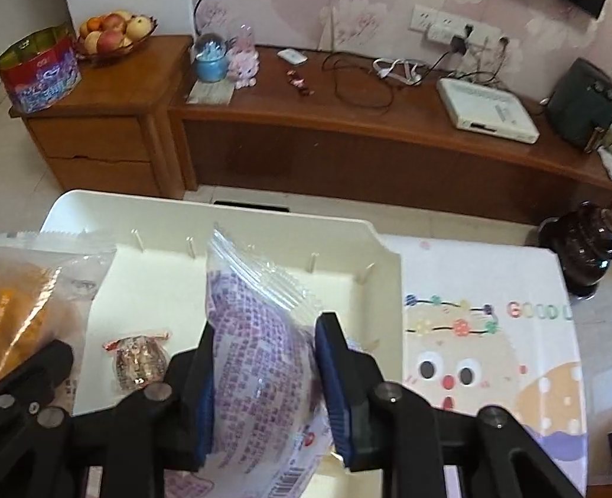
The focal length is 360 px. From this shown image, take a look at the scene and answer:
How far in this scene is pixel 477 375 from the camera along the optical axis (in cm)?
32.2

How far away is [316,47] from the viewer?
114.3 centimetres

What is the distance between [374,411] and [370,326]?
0.825 feet

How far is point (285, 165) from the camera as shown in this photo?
112.6 cm

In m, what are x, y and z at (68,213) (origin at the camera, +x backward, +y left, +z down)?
(-0.287, 0.224, -0.031)

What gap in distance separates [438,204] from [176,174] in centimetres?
91.8

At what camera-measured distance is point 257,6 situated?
100.6cm

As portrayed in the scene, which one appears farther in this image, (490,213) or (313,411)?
(490,213)

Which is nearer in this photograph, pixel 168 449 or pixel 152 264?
pixel 168 449

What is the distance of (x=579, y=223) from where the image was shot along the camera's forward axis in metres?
0.996

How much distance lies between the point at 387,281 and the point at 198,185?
3.518ft

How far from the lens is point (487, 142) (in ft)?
3.224

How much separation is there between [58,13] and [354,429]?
3.016 m

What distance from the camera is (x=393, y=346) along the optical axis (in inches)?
10.23

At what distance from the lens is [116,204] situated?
0.295 m

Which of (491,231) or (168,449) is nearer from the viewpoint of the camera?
(168,449)

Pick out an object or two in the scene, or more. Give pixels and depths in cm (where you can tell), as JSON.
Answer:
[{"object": "wooden TV cabinet", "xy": [329, 128], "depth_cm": 96.0}, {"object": "fruit bowl", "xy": [114, 34], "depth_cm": 77.6}, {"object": "white tray", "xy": [364, 247], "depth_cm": 31.7}, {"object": "purple-printed snack bag", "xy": [258, 353]}, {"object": "small wrapped candy", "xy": [135, 356], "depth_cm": 26.8}, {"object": "cartoon-print cover", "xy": [494, 353], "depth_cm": 33.4}]

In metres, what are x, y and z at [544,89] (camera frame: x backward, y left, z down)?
(-1.139, -1.003, -0.627)
